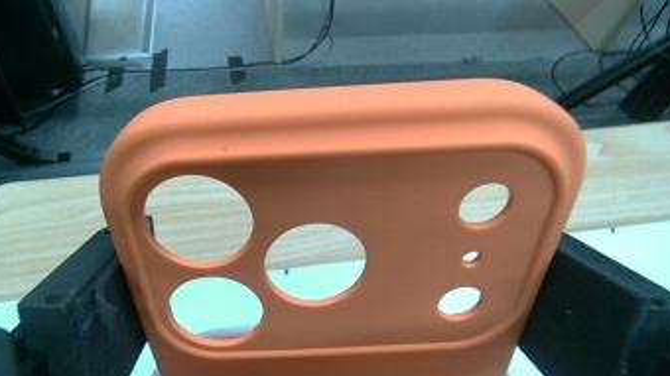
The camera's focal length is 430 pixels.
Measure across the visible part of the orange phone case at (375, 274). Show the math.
Actual size ≈ 7.4 cm
Edge pixels: (129, 277), (543, 273)
Size in pixels = √((543 − 129)² + (277 − 273)²) = 414 px
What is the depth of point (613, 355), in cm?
6.7
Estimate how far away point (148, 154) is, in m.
0.06
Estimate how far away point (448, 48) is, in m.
1.55
